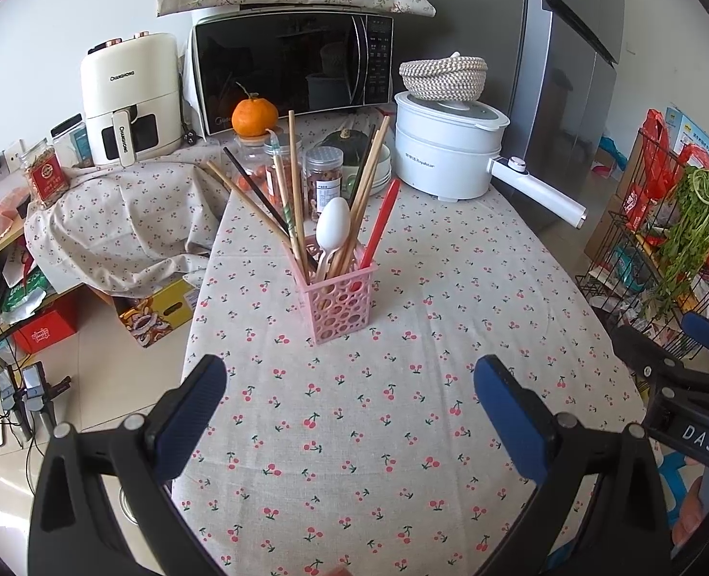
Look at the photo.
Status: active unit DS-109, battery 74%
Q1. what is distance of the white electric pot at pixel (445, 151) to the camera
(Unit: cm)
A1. 44.4 centimetres, roughly.

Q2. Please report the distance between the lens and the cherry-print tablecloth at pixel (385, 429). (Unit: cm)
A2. 25.6 centimetres or so.

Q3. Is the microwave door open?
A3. No, it's closed.

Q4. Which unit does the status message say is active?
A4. DS-109

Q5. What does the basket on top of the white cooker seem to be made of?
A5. Woven rope or cord

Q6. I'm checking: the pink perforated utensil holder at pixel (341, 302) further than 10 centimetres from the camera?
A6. Yes.

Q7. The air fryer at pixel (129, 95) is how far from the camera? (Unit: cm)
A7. It's roughly 34.0 centimetres from the lens.

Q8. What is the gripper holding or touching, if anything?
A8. The gripper isn't holding anything; its jaws are open and empty.

